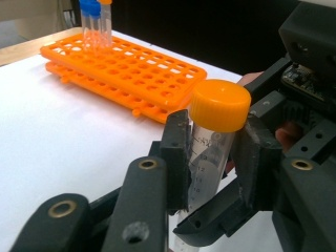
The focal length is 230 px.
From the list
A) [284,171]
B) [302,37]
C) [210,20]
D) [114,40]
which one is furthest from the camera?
[210,20]

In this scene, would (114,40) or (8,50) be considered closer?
(114,40)

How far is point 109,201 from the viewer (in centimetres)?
7.3

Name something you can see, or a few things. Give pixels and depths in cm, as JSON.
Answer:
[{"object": "tube", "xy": [211, 147], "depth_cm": 9.0}]

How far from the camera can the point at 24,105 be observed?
1.105ft

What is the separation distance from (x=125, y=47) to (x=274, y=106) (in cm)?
32.8

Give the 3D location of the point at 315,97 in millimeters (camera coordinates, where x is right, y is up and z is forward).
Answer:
(78, 15, 113)

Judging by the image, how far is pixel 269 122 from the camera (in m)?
0.138

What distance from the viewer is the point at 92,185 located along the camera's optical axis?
25.0 centimetres

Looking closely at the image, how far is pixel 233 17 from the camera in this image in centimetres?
94.3

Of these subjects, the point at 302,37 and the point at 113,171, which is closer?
the point at 302,37

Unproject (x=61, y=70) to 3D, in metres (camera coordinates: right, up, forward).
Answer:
(-0.169, 0.090, 0.379)

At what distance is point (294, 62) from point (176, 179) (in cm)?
10.5

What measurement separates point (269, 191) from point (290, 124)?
84mm

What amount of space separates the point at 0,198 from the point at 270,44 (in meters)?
0.984

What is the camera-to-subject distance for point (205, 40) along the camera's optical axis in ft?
3.510

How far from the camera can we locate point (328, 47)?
9.9 cm

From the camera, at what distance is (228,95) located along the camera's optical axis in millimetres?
85
